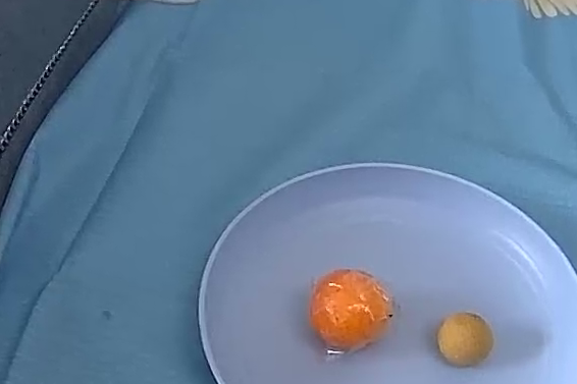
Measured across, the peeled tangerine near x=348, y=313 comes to 3.9 centimetres.
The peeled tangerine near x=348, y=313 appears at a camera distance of 34.9 centimetres.
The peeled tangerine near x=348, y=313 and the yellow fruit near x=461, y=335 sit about 5.8 centimetres from each other.
